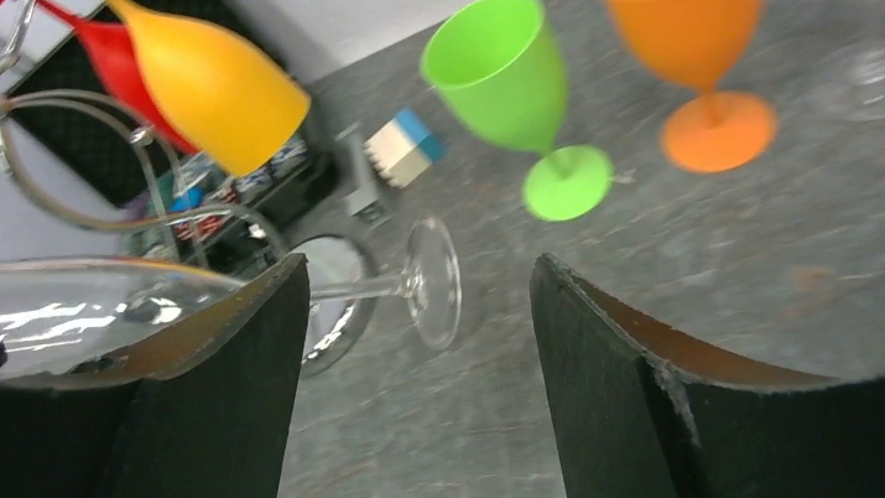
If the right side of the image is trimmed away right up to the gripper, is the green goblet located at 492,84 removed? Yes
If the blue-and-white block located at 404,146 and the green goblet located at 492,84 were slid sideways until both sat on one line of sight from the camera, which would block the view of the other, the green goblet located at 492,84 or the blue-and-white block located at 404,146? The green goblet
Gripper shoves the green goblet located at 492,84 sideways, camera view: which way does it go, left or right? Right
